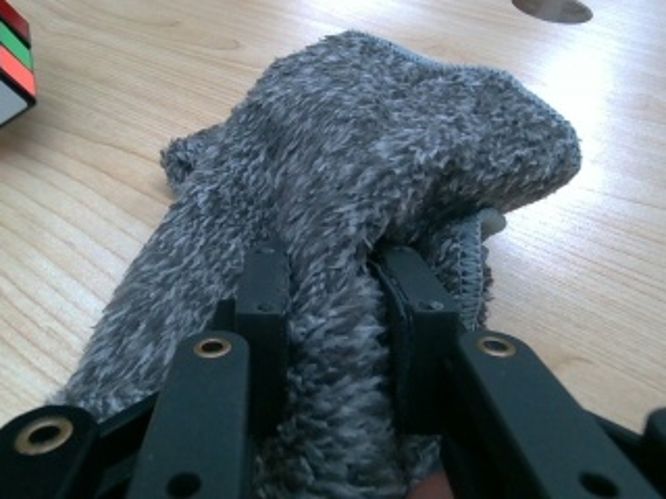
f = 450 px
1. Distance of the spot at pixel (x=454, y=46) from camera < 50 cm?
yes
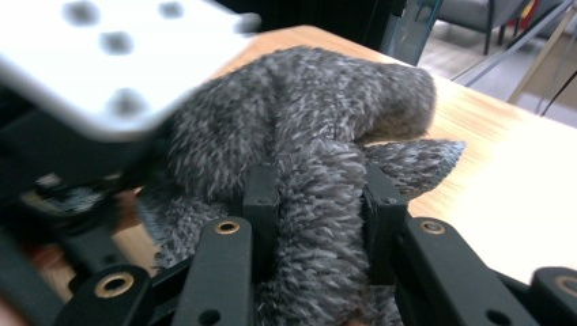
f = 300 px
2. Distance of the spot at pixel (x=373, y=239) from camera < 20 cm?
yes
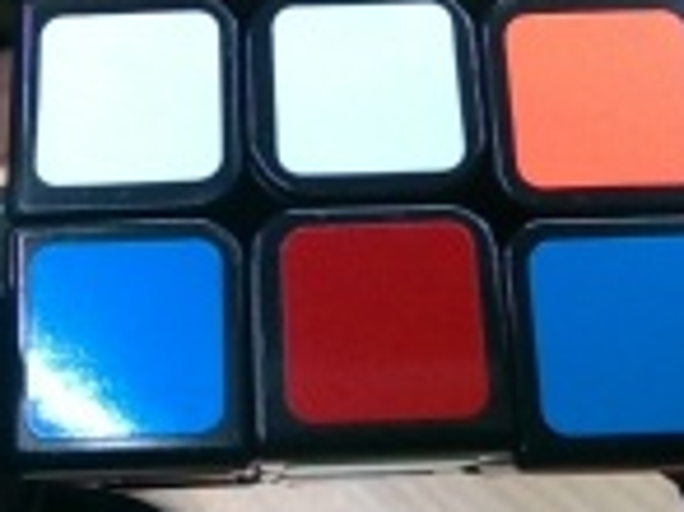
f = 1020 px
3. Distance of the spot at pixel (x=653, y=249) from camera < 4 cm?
no
